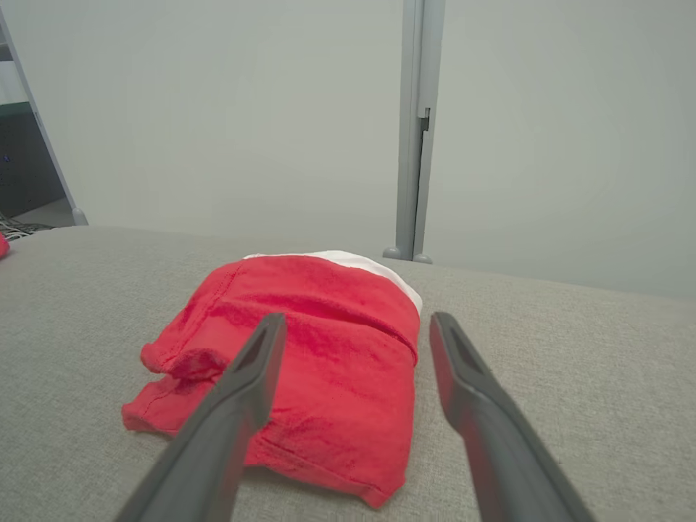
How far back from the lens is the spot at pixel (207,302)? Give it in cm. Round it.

Approximately 25 cm

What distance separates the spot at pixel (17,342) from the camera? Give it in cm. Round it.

Approximately 28 cm

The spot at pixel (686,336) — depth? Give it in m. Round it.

Approximately 0.28 m

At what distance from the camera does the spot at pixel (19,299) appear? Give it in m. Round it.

Approximately 0.35 m

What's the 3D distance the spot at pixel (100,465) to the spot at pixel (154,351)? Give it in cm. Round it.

Approximately 7 cm

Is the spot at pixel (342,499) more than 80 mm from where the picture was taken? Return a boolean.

True

